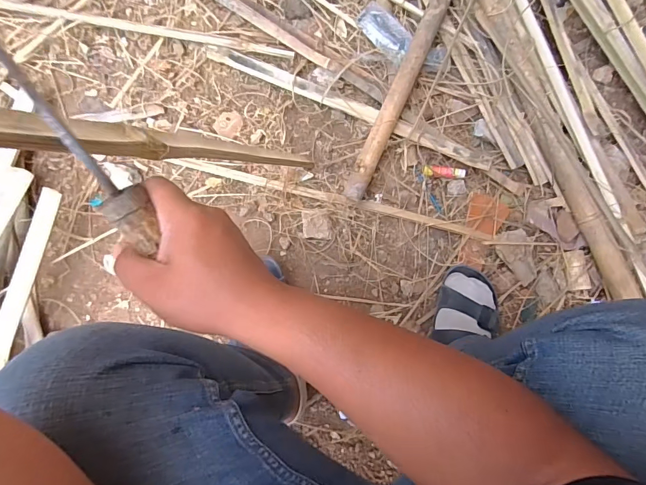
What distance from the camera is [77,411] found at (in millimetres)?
251

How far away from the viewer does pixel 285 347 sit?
0.262 m

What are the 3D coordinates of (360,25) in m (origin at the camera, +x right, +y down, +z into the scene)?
(0.068, -0.379, 0.672)

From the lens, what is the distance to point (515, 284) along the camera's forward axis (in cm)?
66.1

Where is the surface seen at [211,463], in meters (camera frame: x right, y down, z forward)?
(-0.078, 0.156, 0.283)

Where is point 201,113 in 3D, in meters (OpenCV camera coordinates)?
(-0.210, -0.226, 0.702)

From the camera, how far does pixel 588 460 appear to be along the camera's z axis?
22.6cm

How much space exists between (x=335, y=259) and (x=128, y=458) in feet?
1.520

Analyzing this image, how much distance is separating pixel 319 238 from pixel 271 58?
1.075 ft

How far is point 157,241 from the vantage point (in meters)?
0.279

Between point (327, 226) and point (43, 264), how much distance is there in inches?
18.77

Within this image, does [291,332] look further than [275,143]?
No

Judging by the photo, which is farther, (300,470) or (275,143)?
(275,143)

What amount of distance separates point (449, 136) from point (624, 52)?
0.355 meters

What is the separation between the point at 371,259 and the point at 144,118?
46.1cm

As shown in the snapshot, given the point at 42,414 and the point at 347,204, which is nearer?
the point at 42,414

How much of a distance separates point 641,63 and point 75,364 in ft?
3.039

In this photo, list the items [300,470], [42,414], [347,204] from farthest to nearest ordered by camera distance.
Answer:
[347,204] → [300,470] → [42,414]

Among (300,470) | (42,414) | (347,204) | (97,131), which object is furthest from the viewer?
(347,204)

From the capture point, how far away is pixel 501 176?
0.668m

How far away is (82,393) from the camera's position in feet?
0.842

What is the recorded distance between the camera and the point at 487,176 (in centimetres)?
67.7

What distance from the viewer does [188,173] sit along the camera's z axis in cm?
69.5
